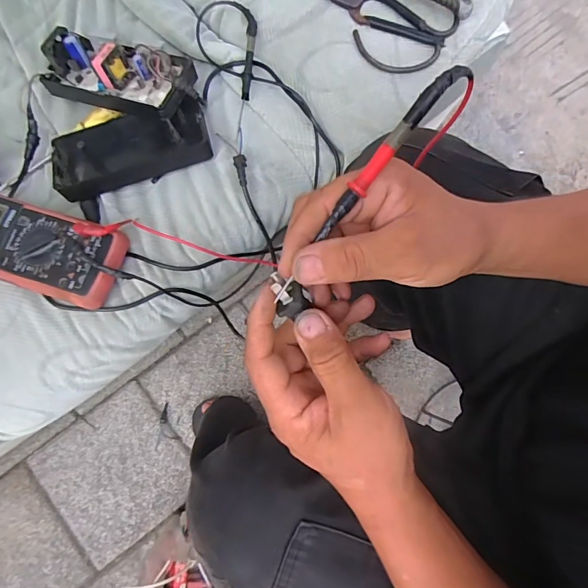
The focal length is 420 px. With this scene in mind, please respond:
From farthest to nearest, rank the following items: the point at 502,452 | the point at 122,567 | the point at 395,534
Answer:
1. the point at 122,567
2. the point at 502,452
3. the point at 395,534

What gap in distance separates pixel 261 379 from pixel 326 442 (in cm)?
5.6

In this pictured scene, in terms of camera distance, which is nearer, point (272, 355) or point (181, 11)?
point (272, 355)

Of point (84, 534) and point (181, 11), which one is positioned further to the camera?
point (84, 534)

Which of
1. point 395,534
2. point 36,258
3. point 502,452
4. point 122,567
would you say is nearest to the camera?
point 395,534

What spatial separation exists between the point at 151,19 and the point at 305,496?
529mm

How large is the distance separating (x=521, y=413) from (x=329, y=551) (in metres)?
0.21

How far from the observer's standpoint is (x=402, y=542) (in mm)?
261

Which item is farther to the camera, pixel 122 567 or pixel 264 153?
pixel 122 567

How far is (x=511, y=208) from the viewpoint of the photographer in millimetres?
292

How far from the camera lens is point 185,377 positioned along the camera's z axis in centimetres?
81.7

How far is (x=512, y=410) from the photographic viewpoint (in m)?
0.39

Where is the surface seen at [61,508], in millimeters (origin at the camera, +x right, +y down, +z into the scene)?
(-424, 391, 768)

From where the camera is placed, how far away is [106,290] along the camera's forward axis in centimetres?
43.2

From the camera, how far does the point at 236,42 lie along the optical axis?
50.7 centimetres

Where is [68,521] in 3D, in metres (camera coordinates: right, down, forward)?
(-0.410, 0.413, 0.765)

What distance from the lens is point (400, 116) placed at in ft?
1.52

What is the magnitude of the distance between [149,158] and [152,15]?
164mm

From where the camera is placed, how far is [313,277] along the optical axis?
25.3cm

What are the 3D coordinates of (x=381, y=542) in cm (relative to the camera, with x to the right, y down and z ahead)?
(5.5, 15.7, 26.6)

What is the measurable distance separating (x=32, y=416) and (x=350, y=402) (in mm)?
391

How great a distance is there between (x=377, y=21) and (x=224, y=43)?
0.586 ft

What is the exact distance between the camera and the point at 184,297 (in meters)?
0.49
